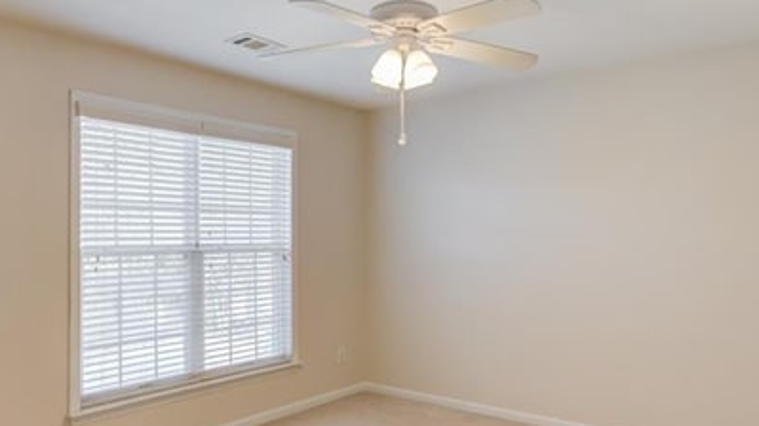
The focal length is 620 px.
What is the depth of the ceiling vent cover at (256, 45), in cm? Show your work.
Endpoints: (226, 40), (285, 46)
True size ≈ 32.3 cm
Apparent size = sqrt((285 - 226)^2 + (46 - 40)^2) = 59 px
Depth = focal length * true size / apparent size = 620 * 32.3 / 59 = 339.4 cm
